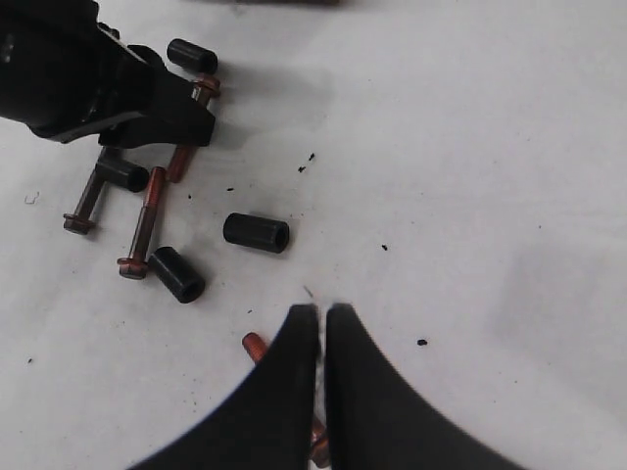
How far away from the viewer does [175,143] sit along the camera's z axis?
1.001ft

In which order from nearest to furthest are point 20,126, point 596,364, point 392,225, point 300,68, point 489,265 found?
point 596,364 < point 489,265 < point 392,225 < point 300,68 < point 20,126

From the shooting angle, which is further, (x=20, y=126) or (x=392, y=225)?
(x=20, y=126)

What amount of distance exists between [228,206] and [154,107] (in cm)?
7.3

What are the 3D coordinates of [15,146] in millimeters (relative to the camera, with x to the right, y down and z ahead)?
(-251, -56, 401)

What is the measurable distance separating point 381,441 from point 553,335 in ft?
0.564

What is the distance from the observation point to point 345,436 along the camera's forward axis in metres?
0.081

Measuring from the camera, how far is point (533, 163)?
0.237 metres

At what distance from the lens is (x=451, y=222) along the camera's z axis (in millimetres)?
243

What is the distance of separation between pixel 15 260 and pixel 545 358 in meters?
0.354

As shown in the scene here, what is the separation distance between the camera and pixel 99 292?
0.316 m

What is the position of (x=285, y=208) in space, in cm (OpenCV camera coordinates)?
(-2.0, -0.4, 28.3)

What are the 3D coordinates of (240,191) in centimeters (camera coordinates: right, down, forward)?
(-4.9, -1.4, 29.9)

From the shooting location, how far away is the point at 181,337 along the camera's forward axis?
11.08 inches

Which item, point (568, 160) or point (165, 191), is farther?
point (165, 191)

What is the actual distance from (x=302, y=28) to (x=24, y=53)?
0.578ft

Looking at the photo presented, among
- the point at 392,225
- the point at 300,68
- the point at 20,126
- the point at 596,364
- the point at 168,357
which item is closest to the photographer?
the point at 596,364

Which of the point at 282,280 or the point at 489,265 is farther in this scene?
the point at 282,280

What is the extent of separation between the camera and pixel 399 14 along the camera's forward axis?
29.6 cm

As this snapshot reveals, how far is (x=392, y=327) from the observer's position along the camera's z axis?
0.778 ft

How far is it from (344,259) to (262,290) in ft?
0.167

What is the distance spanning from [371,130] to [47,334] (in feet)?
0.822

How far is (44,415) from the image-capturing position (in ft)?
0.987
